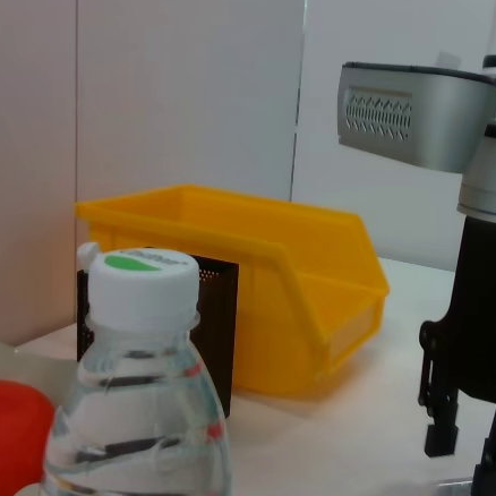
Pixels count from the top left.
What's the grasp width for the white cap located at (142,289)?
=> 3.1 cm.
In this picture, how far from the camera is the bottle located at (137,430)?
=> 20.6 cm.
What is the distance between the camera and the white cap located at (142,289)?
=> 19.7 cm.
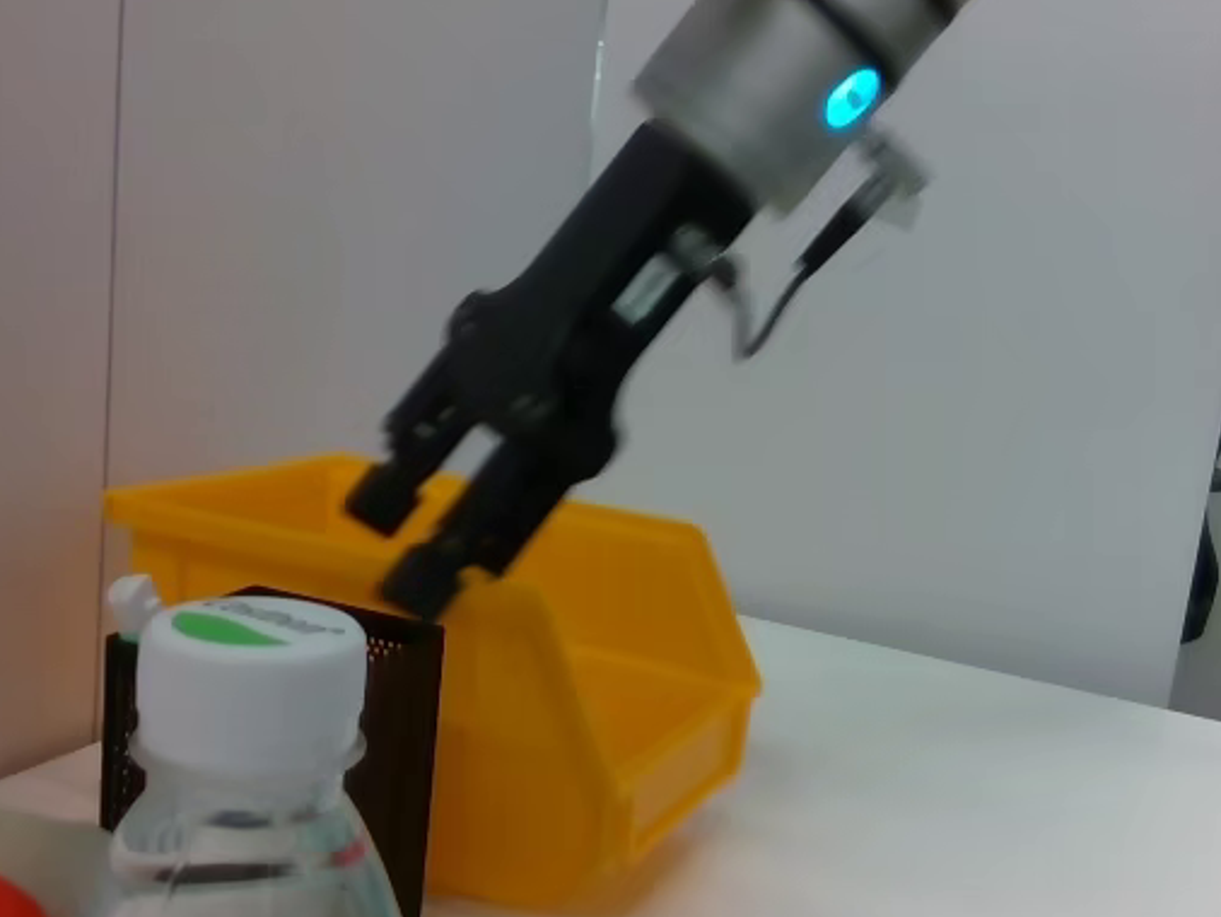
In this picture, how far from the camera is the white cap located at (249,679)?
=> 20.3 cm.
